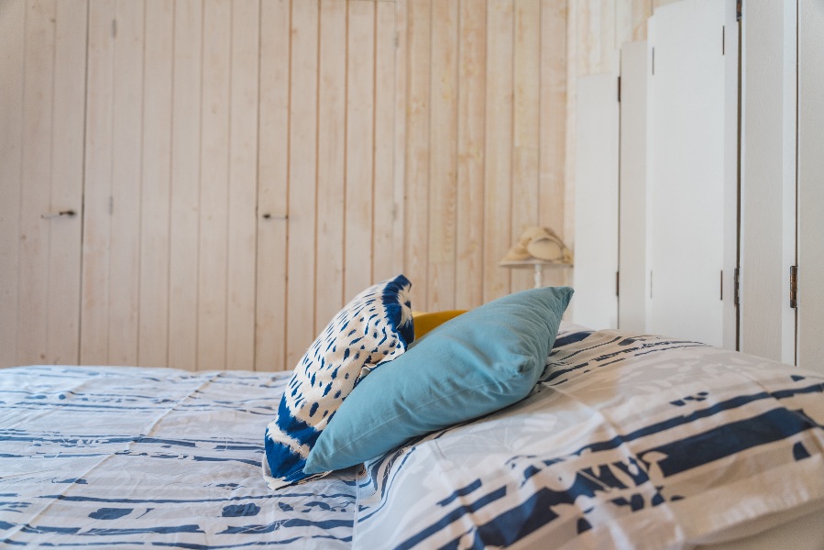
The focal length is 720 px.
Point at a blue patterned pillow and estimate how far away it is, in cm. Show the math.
Position in the image: (335, 374)
Edges: (265, 477), (404, 277)
Size in pixels = sqrt((404 - 265)**2 + (477 - 277)**2) = 244 px
Real size ~ 37.8 cm
Depth = focal length * real size / size in pixels = 720 * 37.8 / 244 = 111.5 cm
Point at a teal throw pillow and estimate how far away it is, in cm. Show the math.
Position in the image: (446, 379)
Edges: (303, 468), (571, 296)
Size in pixels = sqrt((571 - 303)**2 + (468 - 296)**2) = 318 px
Real size ~ 41.8 cm
Depth = focal length * real size / size in pixels = 720 * 41.8 / 318 = 94.6 cm
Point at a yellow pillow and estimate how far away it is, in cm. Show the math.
Position in the image: (432, 320)
Edges: (415, 325), (466, 310)
Size in pixels = sqrt((466 - 415)**2 + (325 - 310)**2) = 53 px
Real size ~ 11.1 cm
Depth = focal length * real size / size in pixels = 720 * 11.1 / 53 = 150.8 cm
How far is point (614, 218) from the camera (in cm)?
205.2
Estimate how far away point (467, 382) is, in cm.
89.9
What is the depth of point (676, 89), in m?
1.497
